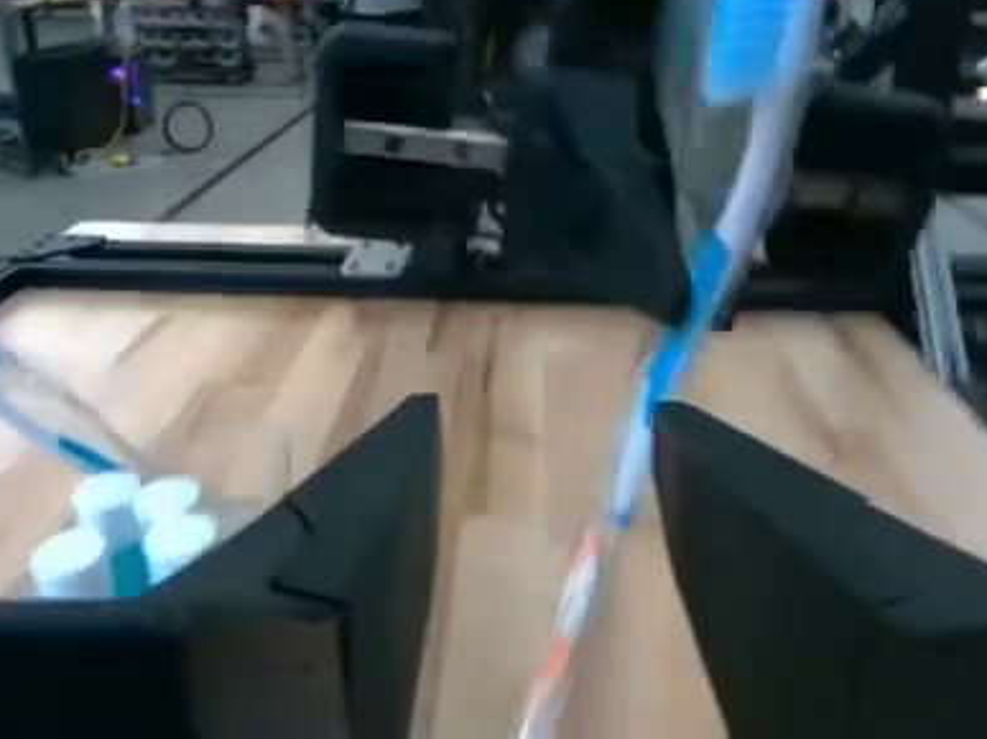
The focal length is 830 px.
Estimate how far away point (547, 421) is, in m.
0.55
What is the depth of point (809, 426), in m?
0.53
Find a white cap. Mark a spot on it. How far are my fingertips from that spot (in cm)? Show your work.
Where the fingertips would meet: at (550, 433), depth ≈ 11.0 cm
White cap: at (72, 556), depth ≈ 26.3 cm
Forward = object depth − fingertip depth = 26.3 − 11.0 = 15.3 cm
Right of the fingertips ≈ -13.9 cm
Down from the fingertips ≈ 6.7 cm
Straight-line distance = √(forward² + right² + down²) = √(15.3² + (-13.9)² + 6.7²) = 21.7 cm
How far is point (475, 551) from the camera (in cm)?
42.1
